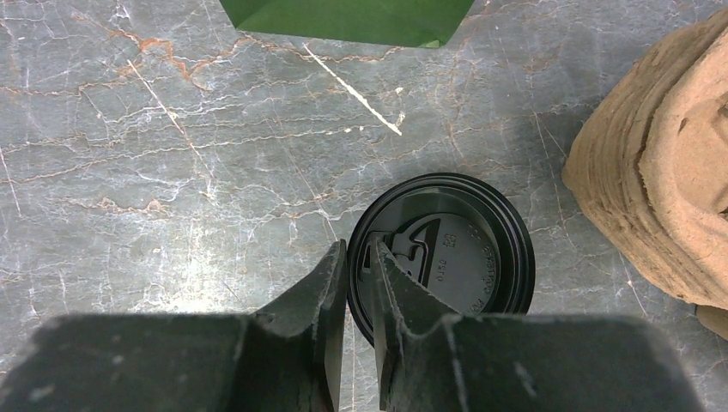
In this image, the depth of pixel (263, 146) is roughly 191 millimeters.
Of pixel (549, 102) and pixel (590, 127), the camera is farther from pixel (549, 102).
The distance from the camera to pixel (374, 365) comes out to 192 millimeters.
Seen from the camera, pixel (379, 46) lies at a depth of 196 millimeters.
